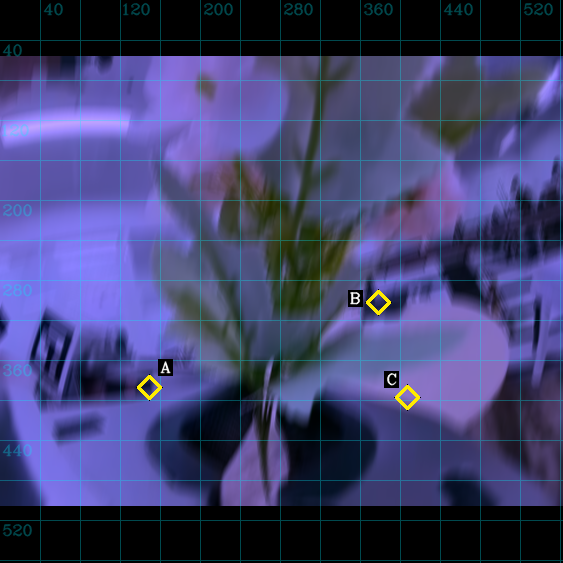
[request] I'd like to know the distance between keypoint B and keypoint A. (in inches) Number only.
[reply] 37.3
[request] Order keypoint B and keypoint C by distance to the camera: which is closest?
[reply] keypoint C
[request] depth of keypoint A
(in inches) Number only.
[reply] 4.2
